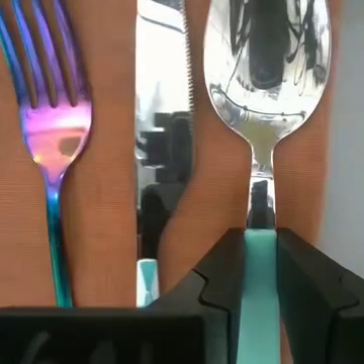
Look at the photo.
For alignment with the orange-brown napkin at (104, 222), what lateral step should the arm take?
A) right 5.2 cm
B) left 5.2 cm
B) left 5.2 cm
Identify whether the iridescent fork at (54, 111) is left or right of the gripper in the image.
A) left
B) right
A) left
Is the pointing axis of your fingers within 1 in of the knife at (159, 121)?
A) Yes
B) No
B) No
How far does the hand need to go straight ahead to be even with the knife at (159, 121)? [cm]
1.0 cm.
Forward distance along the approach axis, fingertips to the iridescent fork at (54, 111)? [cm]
1.4 cm.
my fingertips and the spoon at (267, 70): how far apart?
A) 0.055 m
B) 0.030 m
A) 0.055 m
